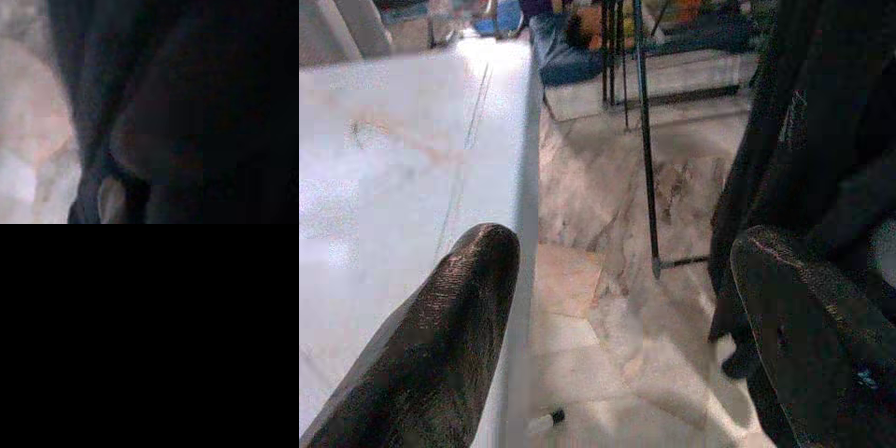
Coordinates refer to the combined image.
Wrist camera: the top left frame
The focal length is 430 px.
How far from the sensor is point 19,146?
826 mm

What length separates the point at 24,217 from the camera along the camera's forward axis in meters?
0.751

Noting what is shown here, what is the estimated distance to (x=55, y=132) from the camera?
84.3 centimetres

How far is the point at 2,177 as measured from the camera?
792 mm
